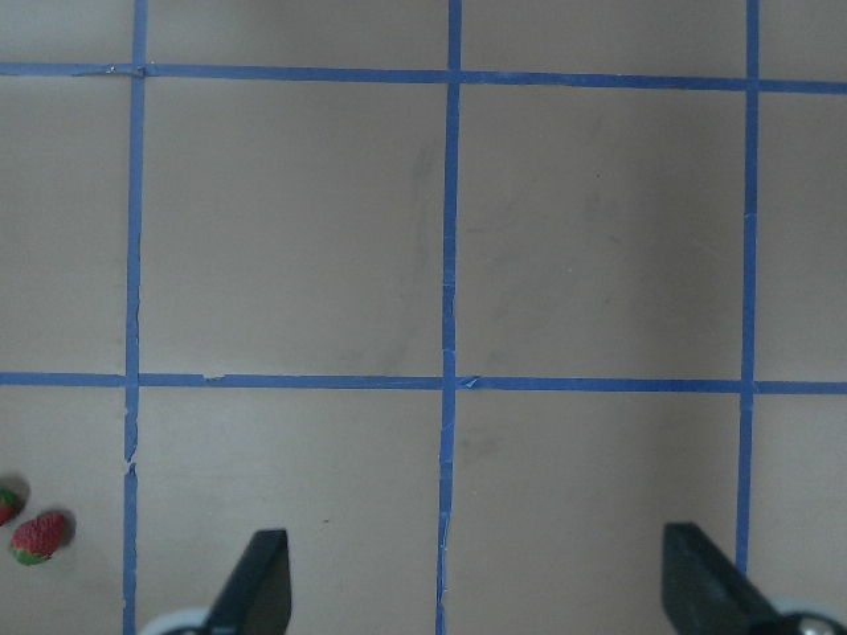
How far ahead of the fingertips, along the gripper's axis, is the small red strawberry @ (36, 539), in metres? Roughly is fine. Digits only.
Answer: 0.27
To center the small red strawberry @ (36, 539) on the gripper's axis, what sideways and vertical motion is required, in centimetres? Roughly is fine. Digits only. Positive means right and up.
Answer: -30, -13
